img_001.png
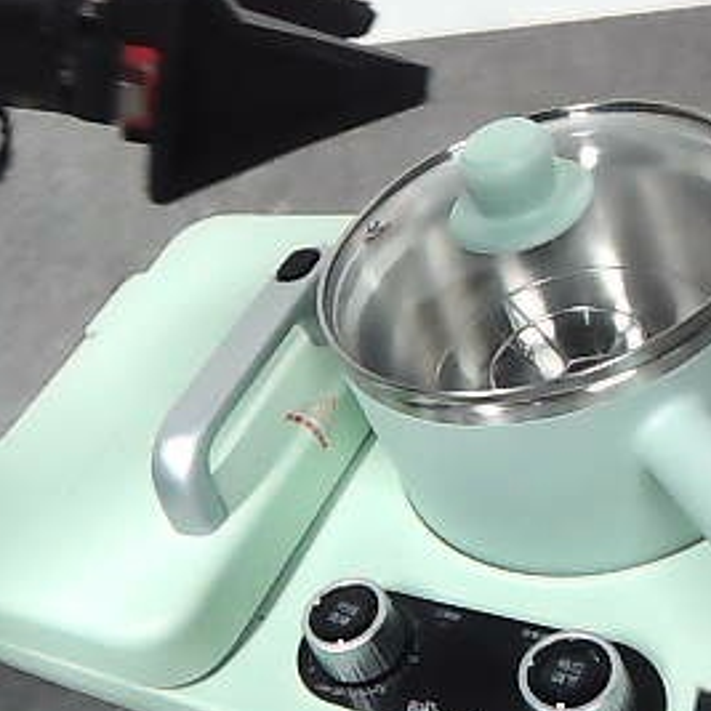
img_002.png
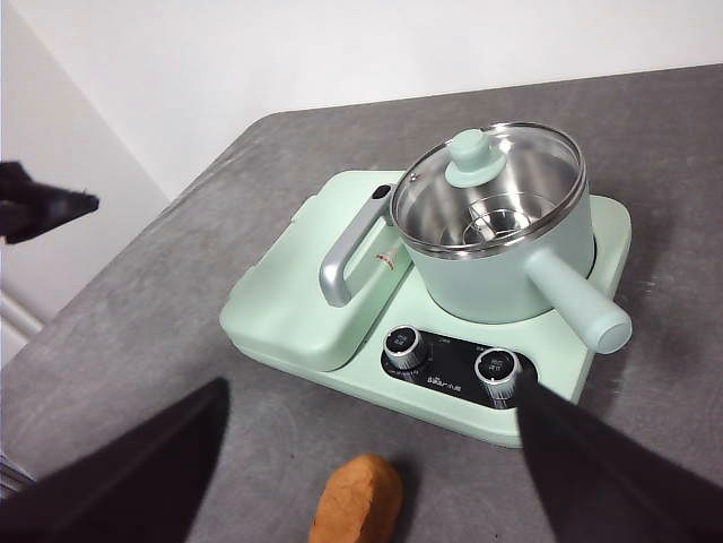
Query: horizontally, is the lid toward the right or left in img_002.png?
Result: right
